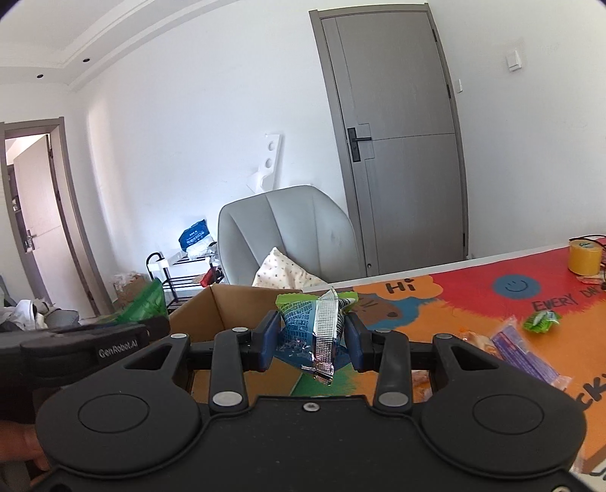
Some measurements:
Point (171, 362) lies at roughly 0.2 feet from the camera.
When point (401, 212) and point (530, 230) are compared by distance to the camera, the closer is point (530, 230).
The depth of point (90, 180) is 6.5 feet.
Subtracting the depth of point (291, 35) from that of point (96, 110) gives 0.9 feet.
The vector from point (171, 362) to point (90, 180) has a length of 9.3 feet.
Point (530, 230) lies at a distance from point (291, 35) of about 6.1 feet.
